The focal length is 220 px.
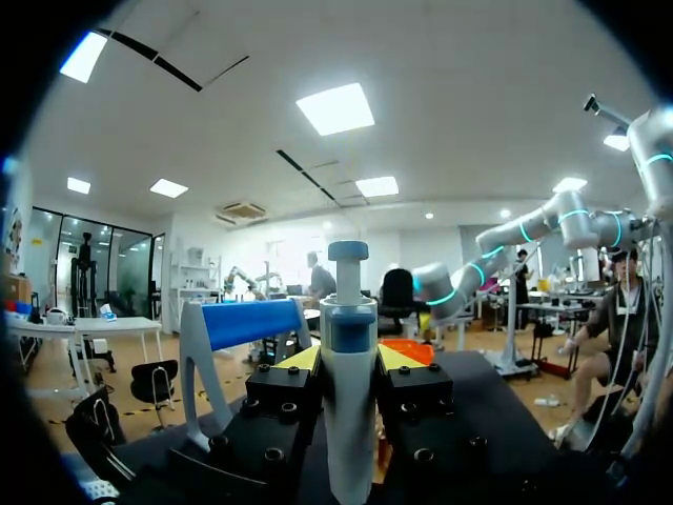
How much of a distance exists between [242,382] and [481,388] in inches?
91.67

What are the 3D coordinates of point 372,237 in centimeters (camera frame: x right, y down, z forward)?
(65.1, -66.3, 563.6)

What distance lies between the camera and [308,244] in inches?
246.09

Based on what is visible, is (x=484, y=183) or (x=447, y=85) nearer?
(x=447, y=85)

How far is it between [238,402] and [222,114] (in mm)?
2288

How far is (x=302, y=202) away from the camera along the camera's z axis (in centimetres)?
403.0

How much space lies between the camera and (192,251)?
12.957 ft

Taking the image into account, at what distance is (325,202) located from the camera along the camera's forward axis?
410.8 cm

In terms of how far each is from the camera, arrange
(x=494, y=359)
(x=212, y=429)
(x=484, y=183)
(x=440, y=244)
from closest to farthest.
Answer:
(x=212, y=429) → (x=494, y=359) → (x=484, y=183) → (x=440, y=244)

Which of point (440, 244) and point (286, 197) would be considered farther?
point (440, 244)

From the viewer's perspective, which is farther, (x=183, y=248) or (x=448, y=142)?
(x=183, y=248)

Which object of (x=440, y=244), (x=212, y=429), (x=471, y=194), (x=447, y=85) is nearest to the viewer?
(x=212, y=429)

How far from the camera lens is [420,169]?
2883 millimetres

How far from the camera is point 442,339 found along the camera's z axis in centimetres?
348.6

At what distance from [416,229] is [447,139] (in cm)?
339.3

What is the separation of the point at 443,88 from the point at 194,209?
4.658 metres

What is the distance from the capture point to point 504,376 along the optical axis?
168.8 cm

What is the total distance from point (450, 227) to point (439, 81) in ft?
14.369

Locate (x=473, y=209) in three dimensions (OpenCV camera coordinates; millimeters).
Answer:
(2648, -1120, 4054)

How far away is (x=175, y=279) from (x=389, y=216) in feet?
15.648

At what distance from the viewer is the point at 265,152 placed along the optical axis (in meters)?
2.321

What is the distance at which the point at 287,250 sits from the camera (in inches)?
252.81

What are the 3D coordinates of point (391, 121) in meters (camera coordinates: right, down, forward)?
(0.451, -1.440, 1.908)
